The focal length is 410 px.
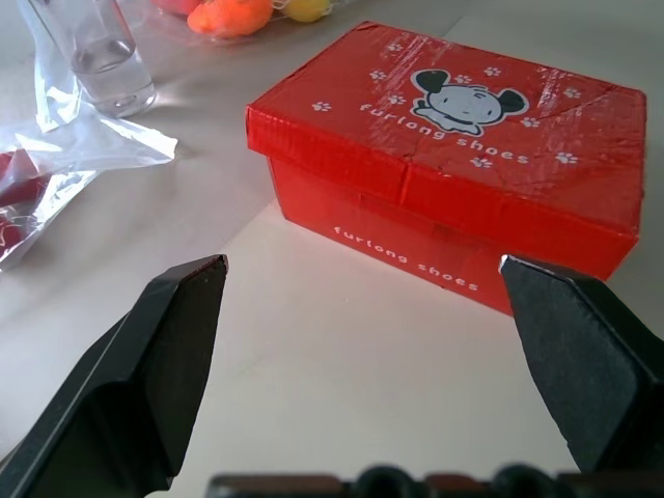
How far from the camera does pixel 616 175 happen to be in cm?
18.1

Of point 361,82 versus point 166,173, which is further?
point 166,173

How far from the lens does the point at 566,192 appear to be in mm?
173

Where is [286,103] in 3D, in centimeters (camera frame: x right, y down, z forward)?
(-2.3, -7.8, 21.4)

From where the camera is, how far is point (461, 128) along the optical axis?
203 millimetres

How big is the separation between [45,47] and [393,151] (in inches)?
11.93

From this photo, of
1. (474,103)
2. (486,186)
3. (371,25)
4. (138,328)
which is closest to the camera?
(138,328)

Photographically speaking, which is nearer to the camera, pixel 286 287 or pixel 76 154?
pixel 286 287

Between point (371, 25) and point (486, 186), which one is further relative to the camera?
point (371, 25)

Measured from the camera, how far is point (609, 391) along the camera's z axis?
2.53 inches

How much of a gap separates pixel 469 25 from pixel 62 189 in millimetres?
412

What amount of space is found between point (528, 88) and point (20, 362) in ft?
1.06

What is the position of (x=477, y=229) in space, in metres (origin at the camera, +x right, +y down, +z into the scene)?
(0.067, -0.010, 0.185)

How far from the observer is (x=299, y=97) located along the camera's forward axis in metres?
0.22

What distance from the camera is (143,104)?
345mm

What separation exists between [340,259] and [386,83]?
0.11 meters

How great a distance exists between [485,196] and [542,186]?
2.6 centimetres

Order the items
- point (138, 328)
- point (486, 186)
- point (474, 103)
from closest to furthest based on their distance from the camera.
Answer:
point (138, 328), point (486, 186), point (474, 103)

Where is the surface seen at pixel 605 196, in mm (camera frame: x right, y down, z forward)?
(118, -23, 172)

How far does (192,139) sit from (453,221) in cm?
23.2

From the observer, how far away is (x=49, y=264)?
0.853 ft

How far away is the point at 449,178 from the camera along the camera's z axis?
17.9 cm

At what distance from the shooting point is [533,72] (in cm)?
23.8
